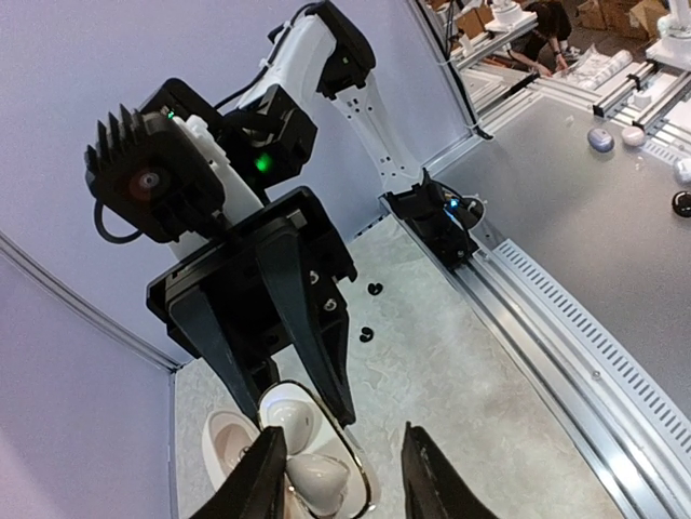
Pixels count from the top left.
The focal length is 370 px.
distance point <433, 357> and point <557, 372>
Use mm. Approx. 191 mm.
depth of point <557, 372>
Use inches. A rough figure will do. Approx. 16 in.
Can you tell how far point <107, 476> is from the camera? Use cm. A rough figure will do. Approx. 53 cm.
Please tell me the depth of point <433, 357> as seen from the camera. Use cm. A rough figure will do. Approx. 54 cm.
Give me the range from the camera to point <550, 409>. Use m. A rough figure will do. Approx. 0.39 m.
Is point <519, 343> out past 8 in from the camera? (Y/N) Y.
